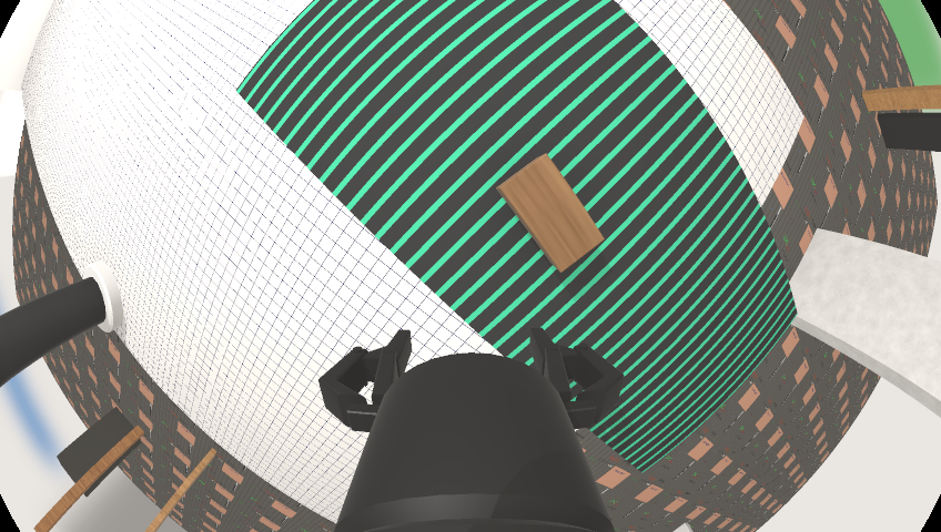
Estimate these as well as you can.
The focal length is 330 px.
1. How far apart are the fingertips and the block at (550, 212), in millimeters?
About 85 millimeters from the block at (550, 212).
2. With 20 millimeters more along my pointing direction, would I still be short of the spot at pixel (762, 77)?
yes
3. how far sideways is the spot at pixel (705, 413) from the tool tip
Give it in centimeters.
It's 24.4 centimeters right.
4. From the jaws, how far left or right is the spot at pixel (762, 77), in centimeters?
Just about 26.9 centimeters right.
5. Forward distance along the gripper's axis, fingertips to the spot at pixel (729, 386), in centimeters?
The spot at pixel (729, 386): 4.9 centimeters.
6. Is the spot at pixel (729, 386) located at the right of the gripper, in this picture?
yes
